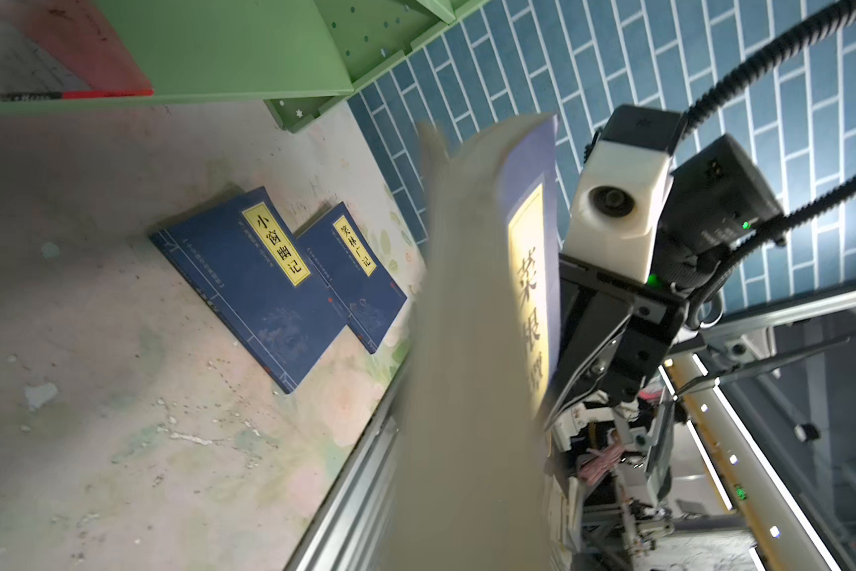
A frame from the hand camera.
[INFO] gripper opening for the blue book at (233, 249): 119 mm.
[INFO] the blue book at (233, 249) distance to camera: 347 mm.
